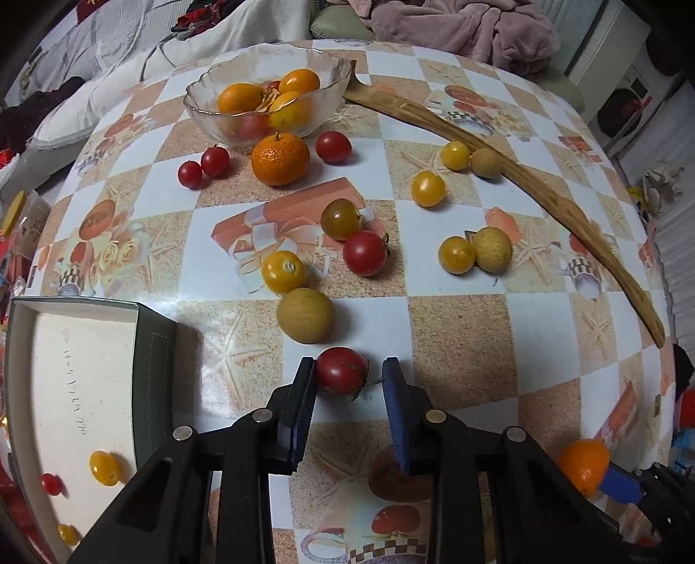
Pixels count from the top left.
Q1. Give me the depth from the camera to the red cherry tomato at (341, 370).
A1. The scene depth at the red cherry tomato at (341, 370) is 11.0 cm.

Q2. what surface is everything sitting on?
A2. a table with a checkered, patterned cover

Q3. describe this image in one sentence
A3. A black two-fingered gripper is around a small red tomato on a table scattered with red and yellow tomatoes, brown round fruits and oranges, with a glass bowl, an open box and a long wooden stick also in view.

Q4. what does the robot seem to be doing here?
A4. picking up a small red tomato

